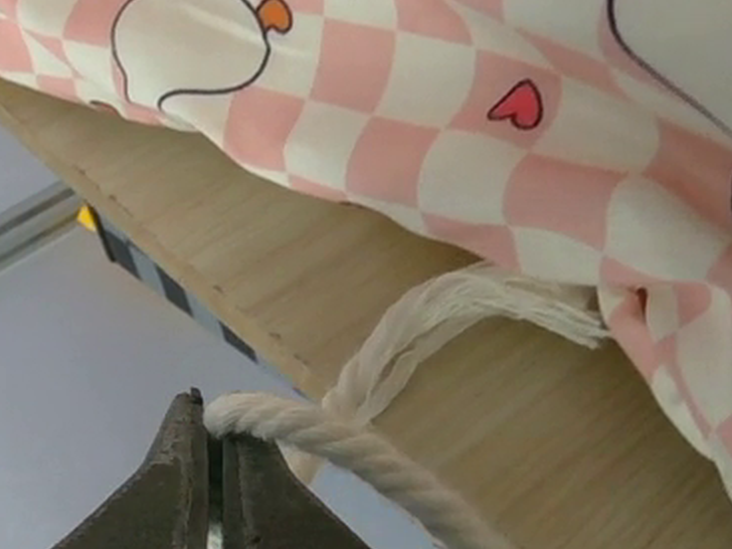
Judging from the image, how far is the spot at (440, 0) from the spot at (440, 402) in meters?
Answer: 0.082 metres.
When you look at this picture and think about how far things are from the camera, which would you say is nearer, the spot at (629, 366) or the spot at (229, 215)?
Answer: The spot at (629, 366).
Depth-wise, the spot at (440, 0) or the spot at (12, 530): which comes first?
Answer: The spot at (440, 0).
What depth would a depth sensor at the camera report for the spot at (440, 402) in meters?
Answer: 0.183 metres.
Determine whether the spot at (263, 2) is positioned at a distance of less than 0.093 metres from the camera. Reply YES or NO.
Answer: NO.
